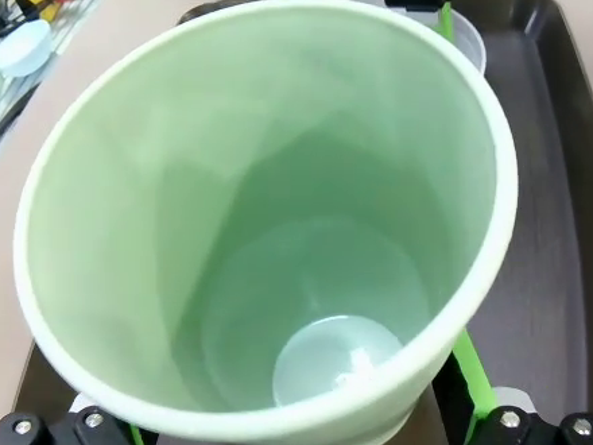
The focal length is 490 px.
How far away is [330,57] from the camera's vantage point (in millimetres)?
112

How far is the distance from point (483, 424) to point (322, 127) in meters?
0.083

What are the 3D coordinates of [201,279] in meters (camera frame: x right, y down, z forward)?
(-0.029, 0.017, 0.146)

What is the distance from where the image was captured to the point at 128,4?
0.454 meters

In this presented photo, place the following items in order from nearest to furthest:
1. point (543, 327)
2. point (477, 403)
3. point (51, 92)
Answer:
point (477, 403) → point (543, 327) → point (51, 92)

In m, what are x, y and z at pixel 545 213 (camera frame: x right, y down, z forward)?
(0.129, -0.003, 0.232)

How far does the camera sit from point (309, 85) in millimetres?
119

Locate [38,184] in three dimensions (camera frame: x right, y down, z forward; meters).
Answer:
(-0.053, -0.007, 0.091)

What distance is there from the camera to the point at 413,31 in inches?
3.71

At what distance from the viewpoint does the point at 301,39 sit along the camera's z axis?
11.1cm

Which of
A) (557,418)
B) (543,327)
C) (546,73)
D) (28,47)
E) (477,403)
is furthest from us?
(28,47)

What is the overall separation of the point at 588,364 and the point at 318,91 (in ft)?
0.569

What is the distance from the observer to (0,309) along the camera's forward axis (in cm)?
27.9

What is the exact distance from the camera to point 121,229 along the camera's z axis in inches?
4.54

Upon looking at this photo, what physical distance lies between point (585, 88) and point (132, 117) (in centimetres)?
24.8

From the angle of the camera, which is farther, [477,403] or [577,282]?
[577,282]

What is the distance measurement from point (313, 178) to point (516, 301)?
5.20 inches

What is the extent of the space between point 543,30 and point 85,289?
32.8 cm

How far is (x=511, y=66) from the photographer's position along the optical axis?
29.3cm

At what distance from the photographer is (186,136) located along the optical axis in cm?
12.3

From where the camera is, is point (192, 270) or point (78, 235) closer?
point (78, 235)

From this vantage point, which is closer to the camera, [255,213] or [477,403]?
[477,403]

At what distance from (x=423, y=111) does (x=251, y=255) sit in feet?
0.249
